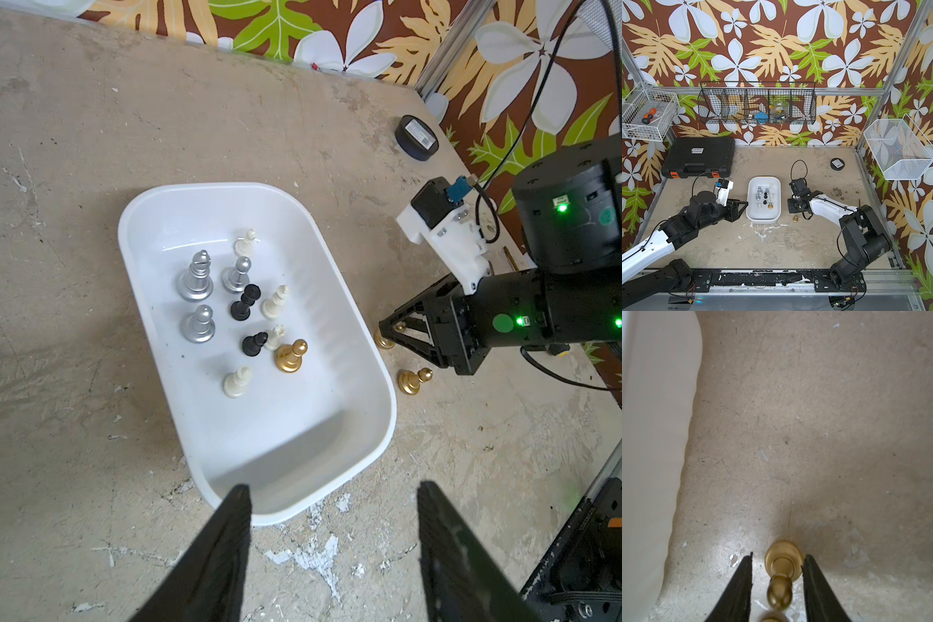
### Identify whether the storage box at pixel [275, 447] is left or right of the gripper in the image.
left

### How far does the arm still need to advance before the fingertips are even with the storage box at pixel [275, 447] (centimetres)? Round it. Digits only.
15

